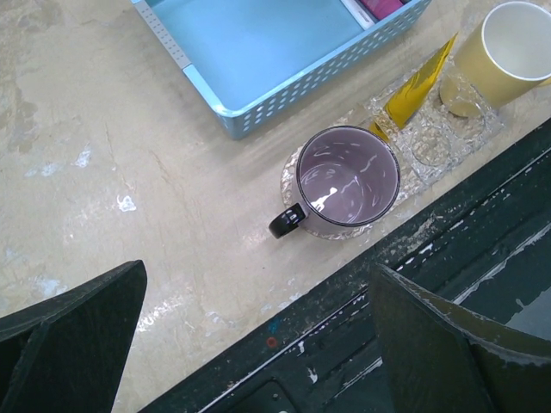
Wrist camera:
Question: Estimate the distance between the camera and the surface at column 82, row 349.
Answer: The surface at column 82, row 349 sits about 3.9 inches away.

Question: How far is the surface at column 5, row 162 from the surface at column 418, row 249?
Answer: Approximately 17.6 inches.

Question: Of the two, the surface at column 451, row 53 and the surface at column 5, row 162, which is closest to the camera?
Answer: The surface at column 5, row 162.

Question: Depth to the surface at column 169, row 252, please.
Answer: I'd estimate 15.0 inches.

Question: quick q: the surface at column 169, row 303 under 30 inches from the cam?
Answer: yep

